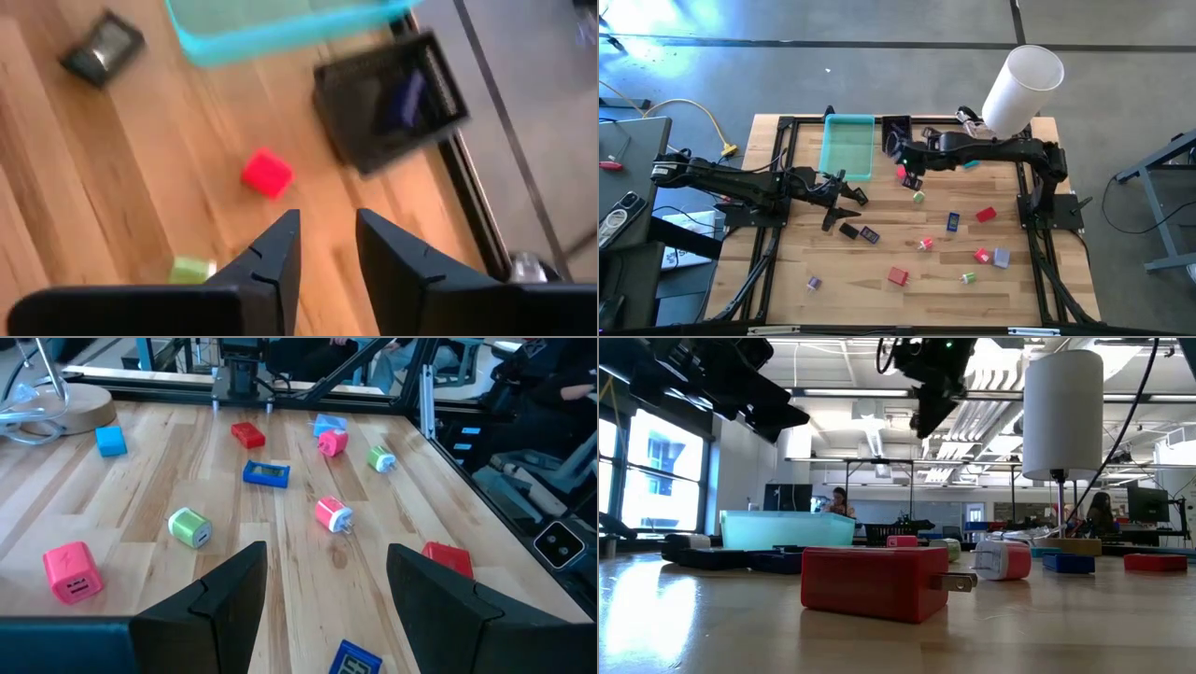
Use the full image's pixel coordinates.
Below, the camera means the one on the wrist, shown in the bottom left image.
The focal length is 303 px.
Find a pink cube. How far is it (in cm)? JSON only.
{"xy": [71, 571], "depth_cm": 24.9}
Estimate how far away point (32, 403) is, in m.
0.442
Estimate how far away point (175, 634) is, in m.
0.045
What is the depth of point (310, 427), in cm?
58.8
